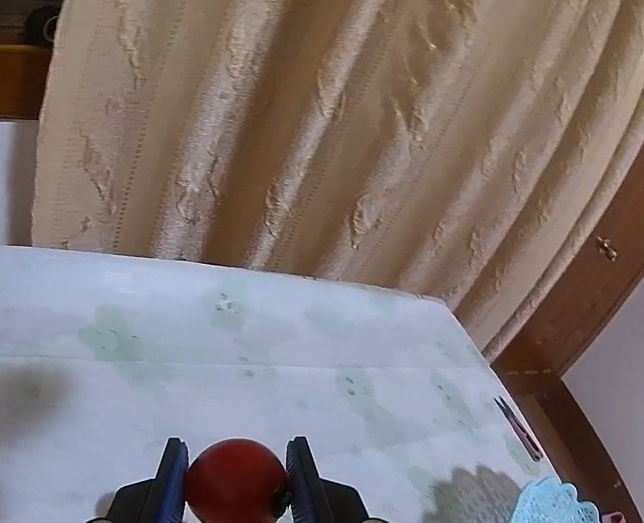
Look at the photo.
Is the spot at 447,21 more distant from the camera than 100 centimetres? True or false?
false
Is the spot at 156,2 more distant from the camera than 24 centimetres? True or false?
true
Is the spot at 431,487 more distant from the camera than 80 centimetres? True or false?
false
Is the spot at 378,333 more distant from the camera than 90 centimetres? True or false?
false
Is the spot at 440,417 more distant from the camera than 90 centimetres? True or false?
false
